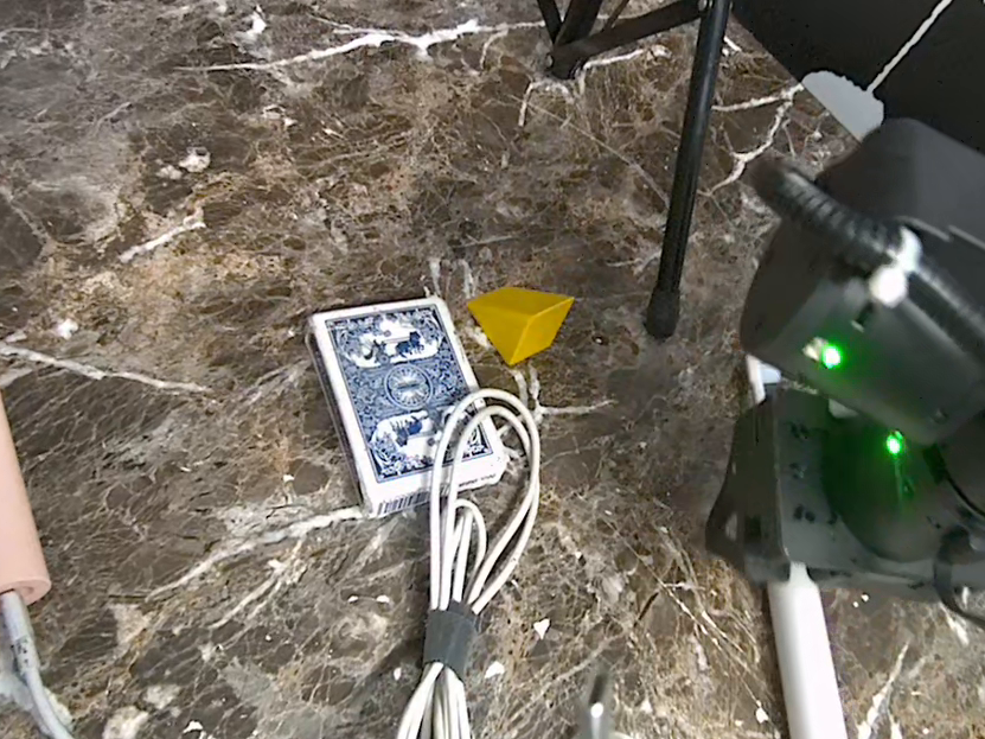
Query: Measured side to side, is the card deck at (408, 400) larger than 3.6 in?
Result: no
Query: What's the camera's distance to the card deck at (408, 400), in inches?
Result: roughly 14.2 in
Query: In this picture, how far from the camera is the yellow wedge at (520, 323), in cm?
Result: roughly 39.6 cm
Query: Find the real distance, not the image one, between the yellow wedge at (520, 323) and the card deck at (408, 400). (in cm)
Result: roughly 7.0 cm
